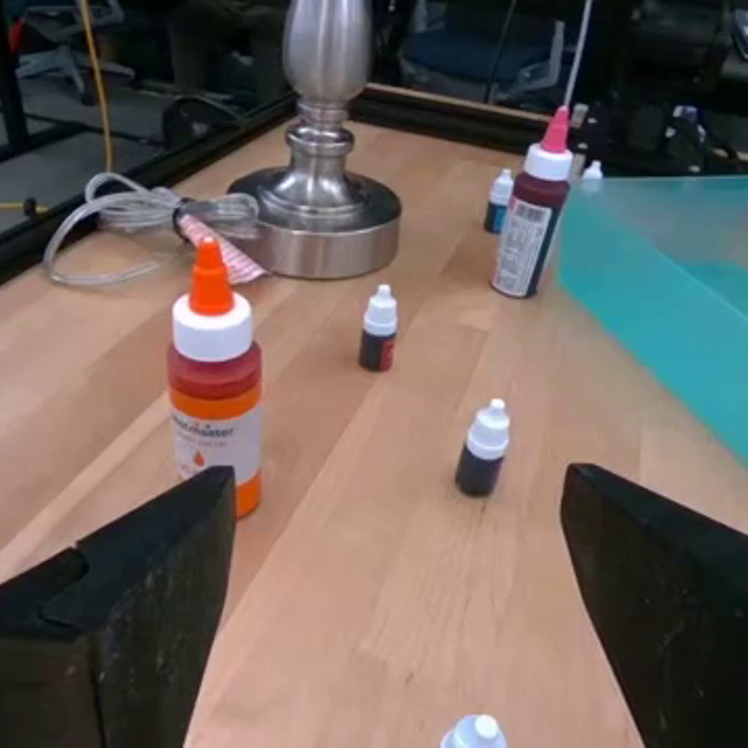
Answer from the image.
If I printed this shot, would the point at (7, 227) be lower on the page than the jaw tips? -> No.
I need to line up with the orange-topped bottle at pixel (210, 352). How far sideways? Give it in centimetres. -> Left by 6 centimetres.
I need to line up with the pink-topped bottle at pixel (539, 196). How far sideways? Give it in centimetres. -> Right by 11 centimetres.
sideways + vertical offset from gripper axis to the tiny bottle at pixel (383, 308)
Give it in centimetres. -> Right by 1 centimetre, down by 3 centimetres.
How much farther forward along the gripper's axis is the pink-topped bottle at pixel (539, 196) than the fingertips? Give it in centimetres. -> About 33 centimetres.
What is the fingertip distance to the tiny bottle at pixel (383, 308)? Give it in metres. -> About 0.26 metres.
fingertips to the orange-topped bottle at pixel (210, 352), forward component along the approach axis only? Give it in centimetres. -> About 13 centimetres.
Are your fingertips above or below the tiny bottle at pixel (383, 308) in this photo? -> In the photo, the fingertips are below the tiny bottle at pixel (383, 308).
